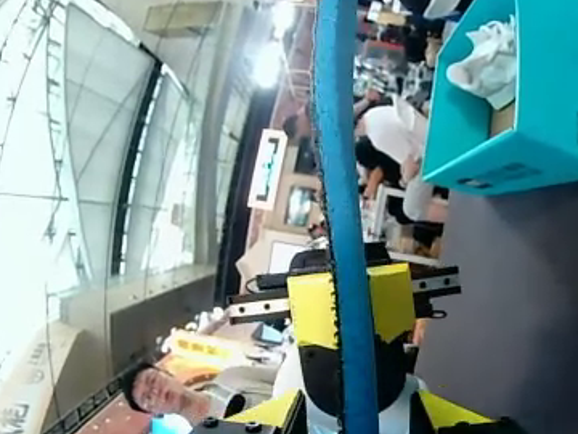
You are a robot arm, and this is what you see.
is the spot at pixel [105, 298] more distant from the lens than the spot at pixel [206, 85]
No
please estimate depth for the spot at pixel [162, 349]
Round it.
5.6 metres
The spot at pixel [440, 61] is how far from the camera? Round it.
0.6 metres
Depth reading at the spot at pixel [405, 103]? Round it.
2.2 metres
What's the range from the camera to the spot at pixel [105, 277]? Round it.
5.3 metres
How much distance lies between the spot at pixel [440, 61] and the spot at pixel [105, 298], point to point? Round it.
6.0 metres
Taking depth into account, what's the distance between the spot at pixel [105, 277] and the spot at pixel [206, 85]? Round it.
4.0 metres
